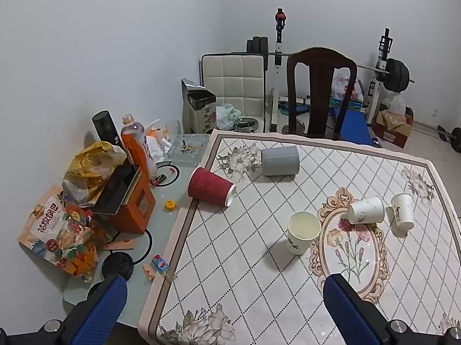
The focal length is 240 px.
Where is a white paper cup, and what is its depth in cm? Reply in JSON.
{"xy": [303, 226], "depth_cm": 48.9}
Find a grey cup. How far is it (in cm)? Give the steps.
Location: (279, 161)
Edges: (278, 147), (281, 175)
Size in the image = sqrt((281 - 278)^2 + (175 - 147)^2) = 28 px
Real size ≈ 8.3 cm
Distance = focal length * real size / size in the image = 240 * 8.3 / 28 = 71.1 cm
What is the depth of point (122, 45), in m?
0.637
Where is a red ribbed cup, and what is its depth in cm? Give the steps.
Location: (209, 187)
Edges: (190, 178), (232, 200)
Size in the image = sqrt((232 - 190)^2 + (200 - 178)^2) = 47 px
Real size ≈ 12.2 cm
Distance = focal length * real size / size in the image = 240 * 12.2 / 47 = 62.3 cm
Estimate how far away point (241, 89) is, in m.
1.427
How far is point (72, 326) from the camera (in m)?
0.067
